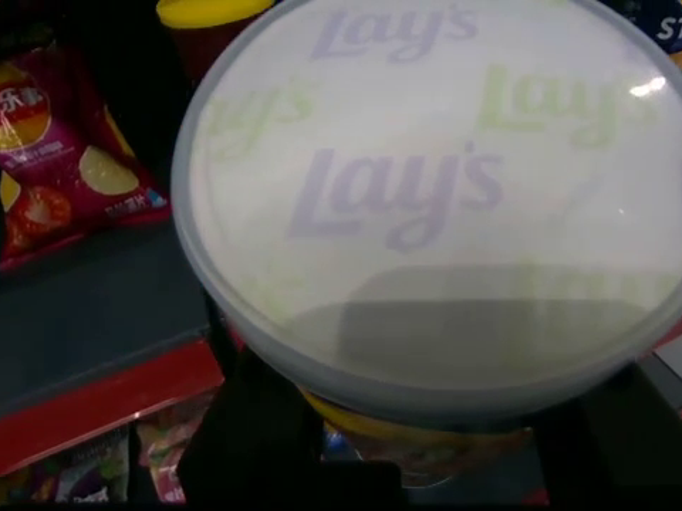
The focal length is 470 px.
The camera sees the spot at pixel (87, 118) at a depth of forty-seven centimetres.
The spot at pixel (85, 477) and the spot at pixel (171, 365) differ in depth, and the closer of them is the spot at pixel (171, 365).
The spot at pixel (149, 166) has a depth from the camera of fifty-seven centimetres.
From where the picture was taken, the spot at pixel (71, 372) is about thirty-six centimetres away.
